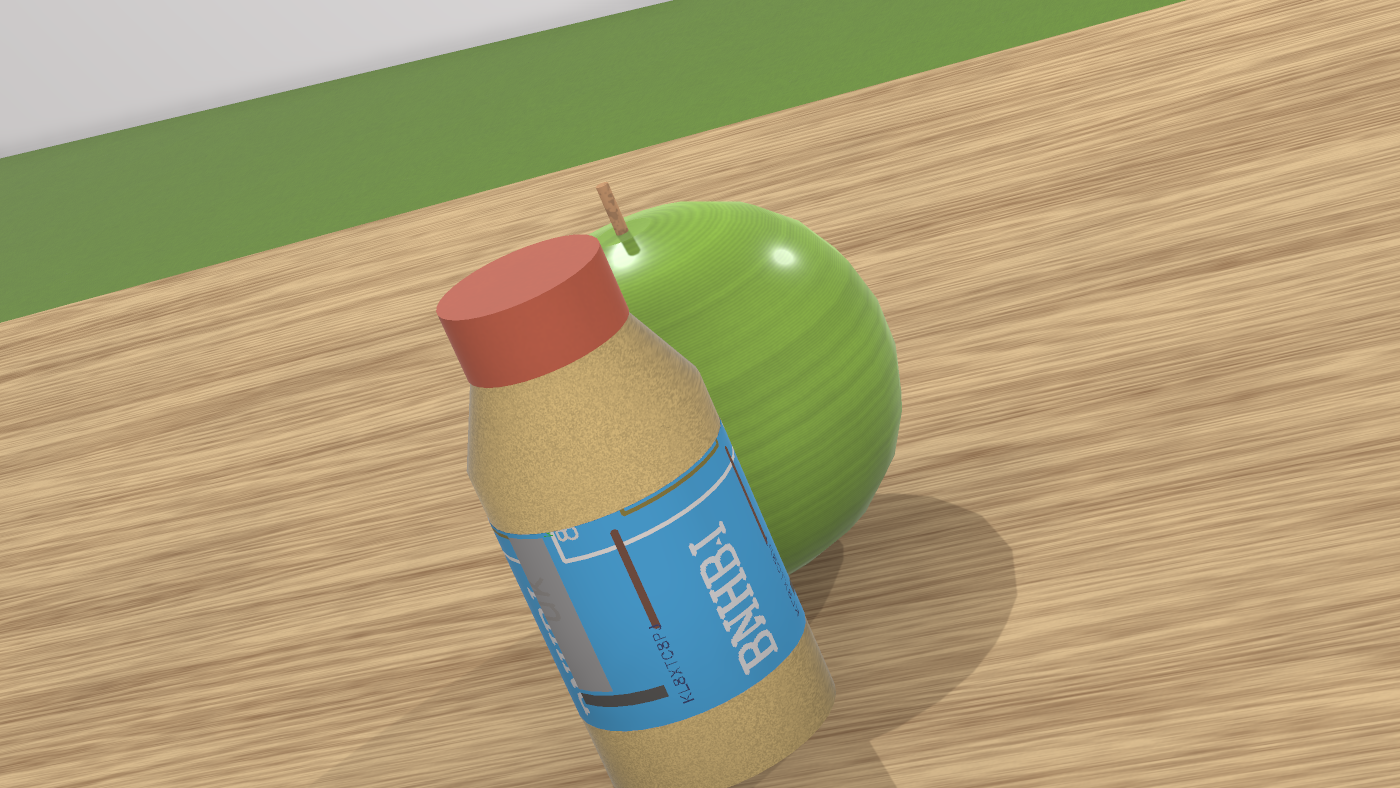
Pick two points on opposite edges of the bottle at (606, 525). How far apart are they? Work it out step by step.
True size ≈ 4.3 cm
Edge pixels: (511, 569), (740, 465)
Apparent size = √((740 - 511)² + (569 - 465)²) = 252 px
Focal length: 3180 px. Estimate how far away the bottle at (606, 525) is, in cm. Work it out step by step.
Distance from the camera = focal length · true size / apparent size = 3180 · 4.3 / 252 = 54.3 cm
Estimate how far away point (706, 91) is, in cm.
455.2
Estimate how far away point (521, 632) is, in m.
0.643
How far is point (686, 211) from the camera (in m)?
0.604
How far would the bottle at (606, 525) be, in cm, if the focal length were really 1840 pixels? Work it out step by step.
Distance from the camera = focal length · true size / apparent size = 1840 · 4.3 / 252 = 31.4 cm
